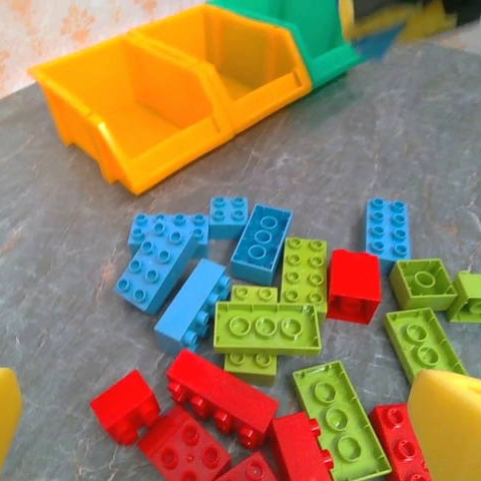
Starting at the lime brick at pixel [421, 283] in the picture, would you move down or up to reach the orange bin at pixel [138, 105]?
up
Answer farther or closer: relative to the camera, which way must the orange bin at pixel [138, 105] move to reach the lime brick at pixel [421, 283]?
closer
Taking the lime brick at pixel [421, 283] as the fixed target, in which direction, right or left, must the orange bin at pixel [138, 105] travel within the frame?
right
